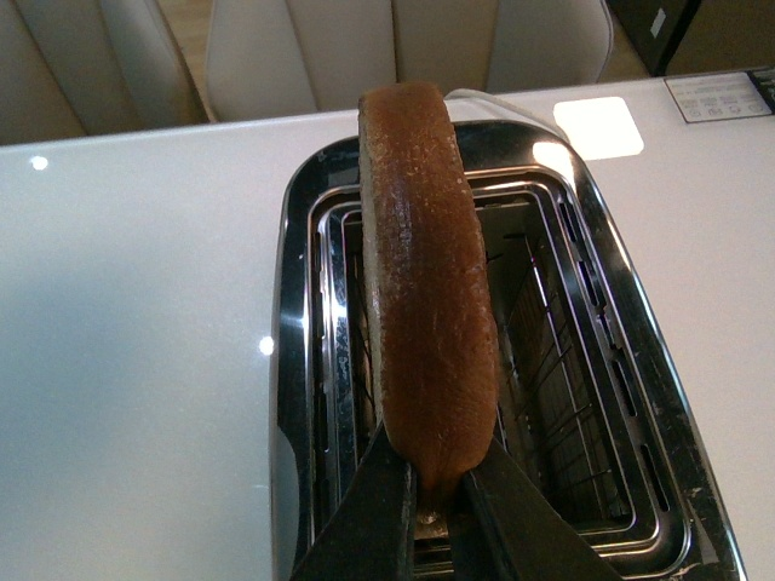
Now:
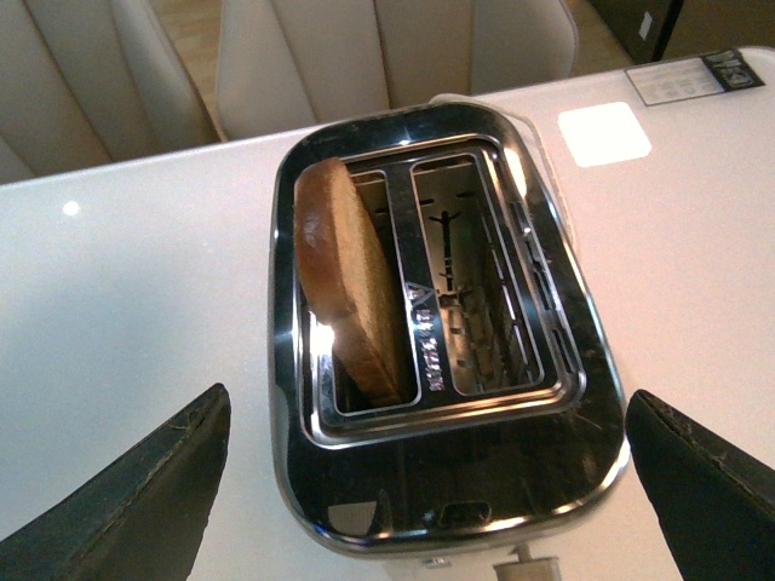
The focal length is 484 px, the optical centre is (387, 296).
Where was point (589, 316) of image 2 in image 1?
[690, 435]
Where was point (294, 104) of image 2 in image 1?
[293, 82]
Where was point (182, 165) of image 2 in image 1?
[164, 145]
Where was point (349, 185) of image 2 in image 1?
hidden
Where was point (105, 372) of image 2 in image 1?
[64, 387]
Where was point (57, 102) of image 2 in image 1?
[21, 56]
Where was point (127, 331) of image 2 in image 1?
[92, 339]
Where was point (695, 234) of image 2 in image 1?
[736, 274]
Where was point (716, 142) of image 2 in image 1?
[760, 170]
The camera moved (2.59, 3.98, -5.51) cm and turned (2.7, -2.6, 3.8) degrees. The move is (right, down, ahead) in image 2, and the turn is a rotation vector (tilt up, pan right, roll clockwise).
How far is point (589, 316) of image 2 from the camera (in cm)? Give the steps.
Match in image 1: (690, 435)
Lens distortion: small
With the camera's turn undone = (690, 435) rotated by (-2.7, 2.6, -3.8) degrees = (736, 443)
Parallax in x = 736 - 589 = 147 px
Pixels from centre = 736 - 387 = 349 px
Depth = (focal length × move right - pixels from centre × move ahead) / parallax = (484 × 2.59 - 349 × (-5.51)) / 147 = (1253.56 - (-1922.99)) / 147 = 3176.55 / 147 = 21.6 cm
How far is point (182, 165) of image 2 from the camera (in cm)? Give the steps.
Match in image 1: (164, 145)
Lens distortion: small
With the camera's turn undone = (164, 145) rotated by (-2.7, 2.6, -3.8) degrees = (184, 186)
Parallax in y = 186 - 165 = 21 px
Pixels from centre = 186 - 296 = -110 px
Depth = (focal length × move down - pixels from centre × move ahead) / parallax = (484 × 3.98 - (-110) × (-5.51)) / 21 = (1926.32 - 606.1) / 21 = 1320.22 / 21 = 62.9 cm
